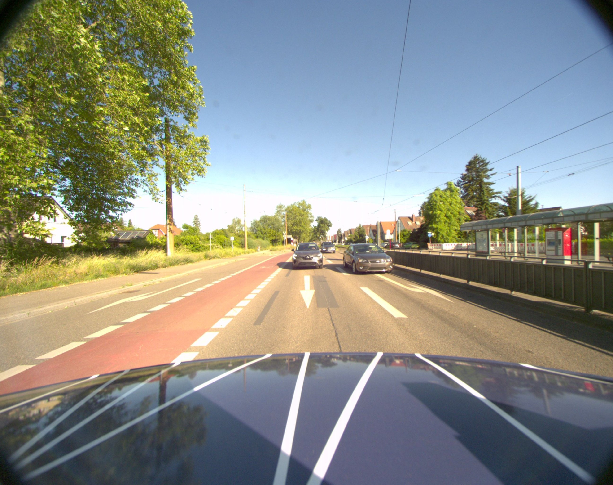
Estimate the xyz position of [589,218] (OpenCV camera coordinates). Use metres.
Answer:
(13.09, -1.22, 9.98)

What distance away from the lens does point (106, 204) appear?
12.3 metres

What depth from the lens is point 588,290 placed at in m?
3.81

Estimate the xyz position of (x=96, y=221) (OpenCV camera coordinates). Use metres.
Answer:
(-12.85, -1.41, 13.06)

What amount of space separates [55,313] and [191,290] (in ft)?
11.1

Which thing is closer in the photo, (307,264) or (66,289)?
(66,289)

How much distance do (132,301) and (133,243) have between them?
27.4m

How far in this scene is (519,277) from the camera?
16.6 ft

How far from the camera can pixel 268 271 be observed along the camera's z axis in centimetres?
1296

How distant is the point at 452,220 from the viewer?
39828 millimetres

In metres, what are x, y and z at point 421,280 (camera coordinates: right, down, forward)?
(4.62, 1.45, 8.73)

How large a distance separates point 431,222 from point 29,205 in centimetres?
4680

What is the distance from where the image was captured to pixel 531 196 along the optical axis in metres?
45.3

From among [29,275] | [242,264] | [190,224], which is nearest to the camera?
[29,275]

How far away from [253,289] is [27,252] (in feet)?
34.2

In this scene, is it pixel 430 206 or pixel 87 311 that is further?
pixel 430 206

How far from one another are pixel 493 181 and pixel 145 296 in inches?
3634

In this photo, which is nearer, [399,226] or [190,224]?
[190,224]

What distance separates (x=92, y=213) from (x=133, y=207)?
132 inches

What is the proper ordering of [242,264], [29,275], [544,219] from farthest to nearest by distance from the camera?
[242,264]
[544,219]
[29,275]

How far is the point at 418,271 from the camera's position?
9.83 metres

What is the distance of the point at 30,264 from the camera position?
9.11m

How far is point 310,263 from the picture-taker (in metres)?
12.5
